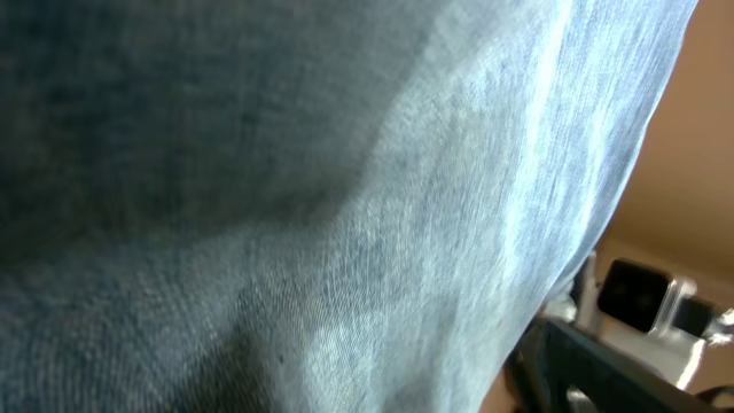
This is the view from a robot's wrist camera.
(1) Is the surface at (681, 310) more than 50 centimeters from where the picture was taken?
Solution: no
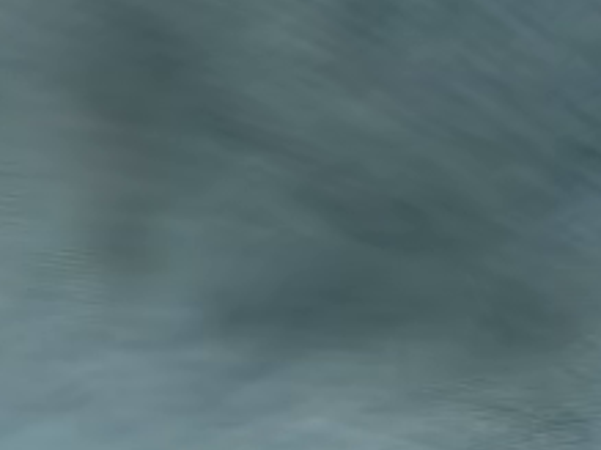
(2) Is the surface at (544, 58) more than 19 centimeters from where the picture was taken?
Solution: no
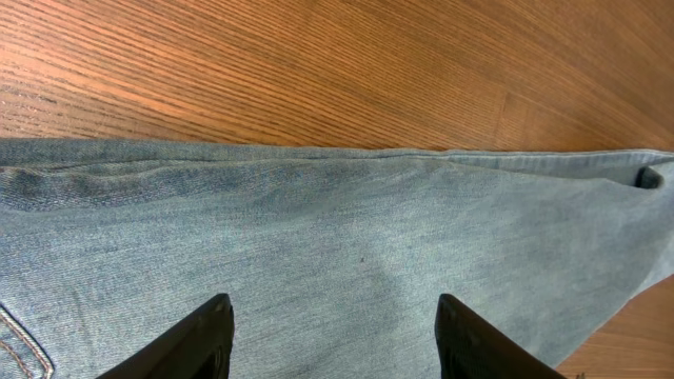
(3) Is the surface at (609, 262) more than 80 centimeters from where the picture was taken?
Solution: no
